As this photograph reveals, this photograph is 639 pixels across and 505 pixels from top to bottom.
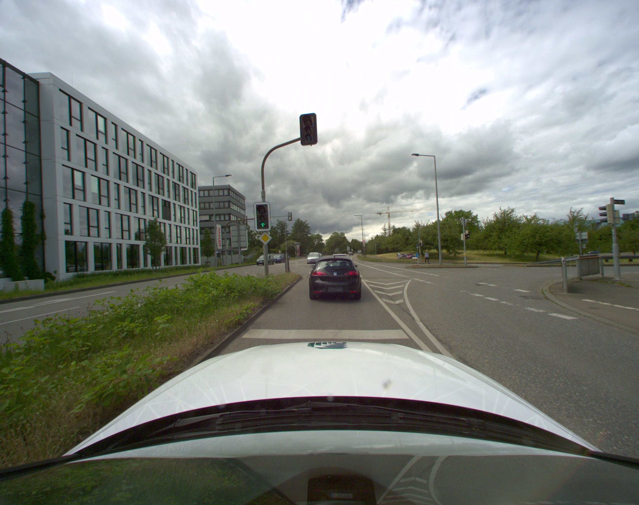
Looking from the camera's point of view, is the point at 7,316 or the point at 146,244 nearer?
the point at 7,316

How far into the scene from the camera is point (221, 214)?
64.4 m

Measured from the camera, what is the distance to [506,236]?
1327 inches

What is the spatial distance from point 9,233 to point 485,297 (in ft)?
107

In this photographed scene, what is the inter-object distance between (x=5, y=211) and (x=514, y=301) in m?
33.6

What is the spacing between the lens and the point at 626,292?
747cm

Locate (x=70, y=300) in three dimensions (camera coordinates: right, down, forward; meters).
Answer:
(-9.52, 1.82, 8.98)

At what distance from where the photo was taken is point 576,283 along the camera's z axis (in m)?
9.41

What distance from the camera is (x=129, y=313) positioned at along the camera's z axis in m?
4.33

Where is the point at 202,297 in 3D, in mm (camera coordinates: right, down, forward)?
(-2948, 1126, 5815)

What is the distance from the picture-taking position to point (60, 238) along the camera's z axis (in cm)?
2177

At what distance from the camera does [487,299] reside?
741cm

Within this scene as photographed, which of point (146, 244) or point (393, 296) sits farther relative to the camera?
point (146, 244)

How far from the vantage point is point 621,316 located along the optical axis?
5.11m

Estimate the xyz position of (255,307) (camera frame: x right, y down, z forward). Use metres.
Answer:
(-1.69, 1.37, 5.87)

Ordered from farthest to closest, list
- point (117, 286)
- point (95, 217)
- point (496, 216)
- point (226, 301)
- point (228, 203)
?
point (228, 203) > point (496, 216) > point (95, 217) > point (117, 286) > point (226, 301)

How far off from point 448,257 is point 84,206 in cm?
4797

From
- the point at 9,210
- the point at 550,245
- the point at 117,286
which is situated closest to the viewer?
the point at 117,286

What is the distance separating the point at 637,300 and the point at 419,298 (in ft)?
18.1

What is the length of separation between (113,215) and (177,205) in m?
12.9

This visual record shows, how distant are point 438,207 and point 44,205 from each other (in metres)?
35.9

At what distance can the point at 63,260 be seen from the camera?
21.9 meters

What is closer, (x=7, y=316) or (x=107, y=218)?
(x=7, y=316)
